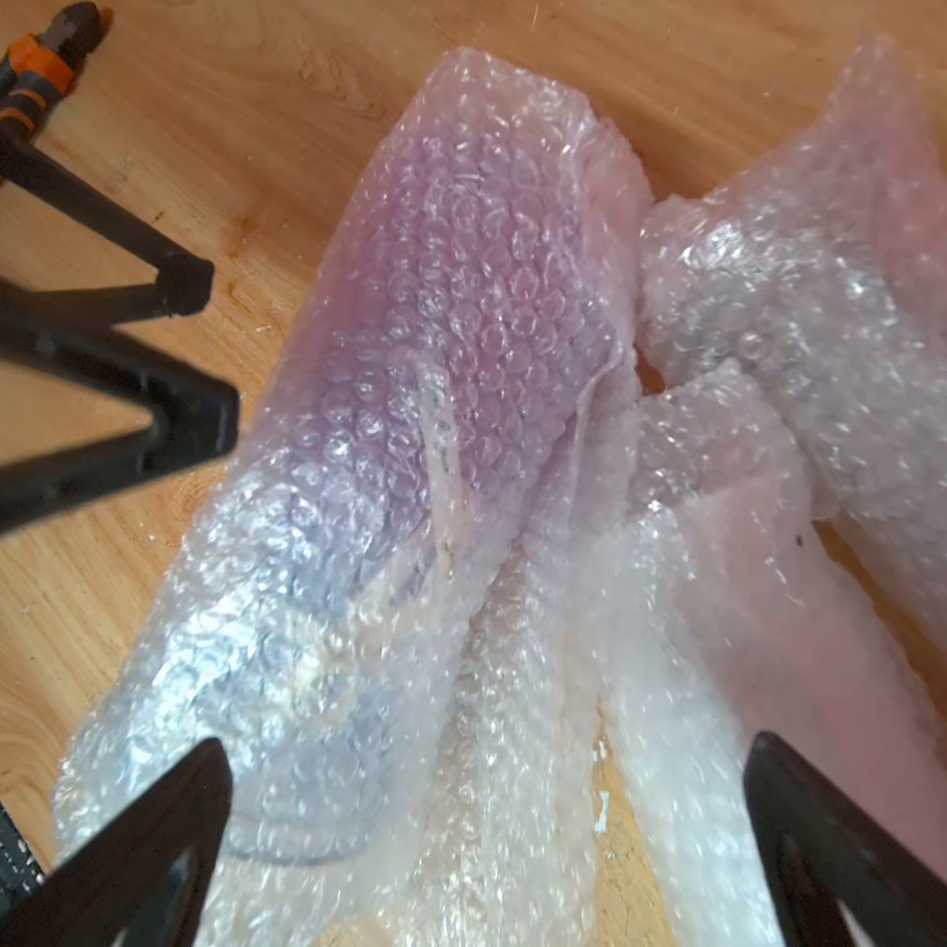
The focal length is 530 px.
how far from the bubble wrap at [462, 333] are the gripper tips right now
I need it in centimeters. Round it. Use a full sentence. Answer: Distance from the claw tips to the bubble wrap at [462, 333] is estimated at 11 cm.
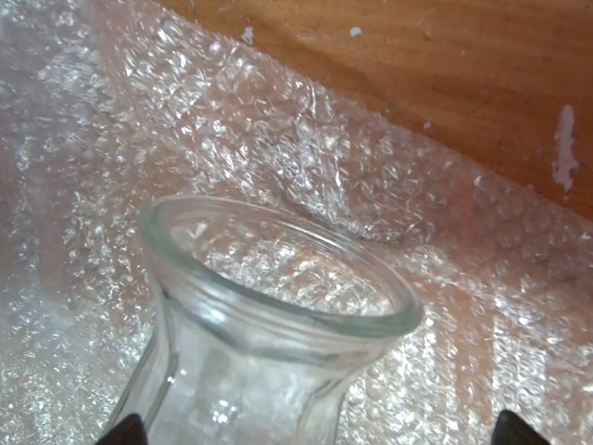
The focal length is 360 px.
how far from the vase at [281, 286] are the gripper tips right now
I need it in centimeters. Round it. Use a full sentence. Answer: Distance from the claw tips to the vase at [281, 286] is estimated at 9 cm.
